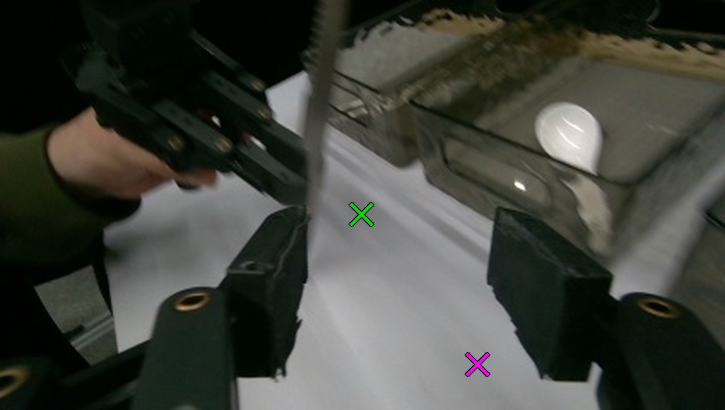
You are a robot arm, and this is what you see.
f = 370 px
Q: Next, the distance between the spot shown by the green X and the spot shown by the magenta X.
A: ~14.5cm
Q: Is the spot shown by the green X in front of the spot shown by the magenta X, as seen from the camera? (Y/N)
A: N
